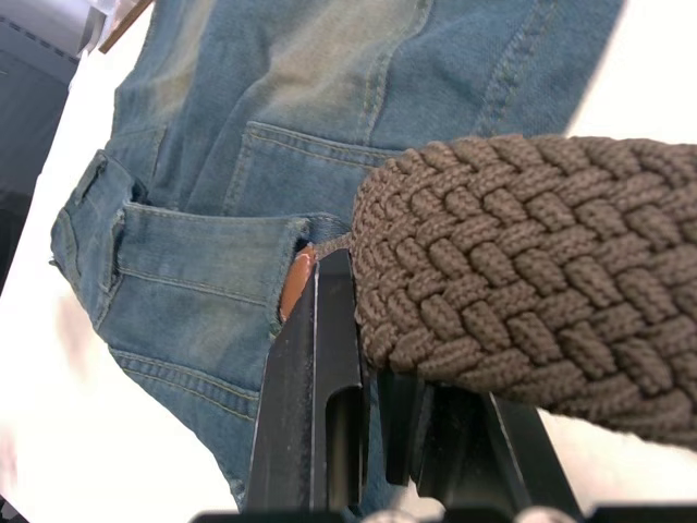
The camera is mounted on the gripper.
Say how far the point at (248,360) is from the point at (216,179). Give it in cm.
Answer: about 12 cm
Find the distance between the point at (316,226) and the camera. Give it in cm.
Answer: about 23 cm
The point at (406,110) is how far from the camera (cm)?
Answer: about 21 cm
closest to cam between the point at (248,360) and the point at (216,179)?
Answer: the point at (248,360)
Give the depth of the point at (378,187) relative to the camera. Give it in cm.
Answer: about 8 cm
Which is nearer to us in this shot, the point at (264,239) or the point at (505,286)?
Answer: the point at (505,286)
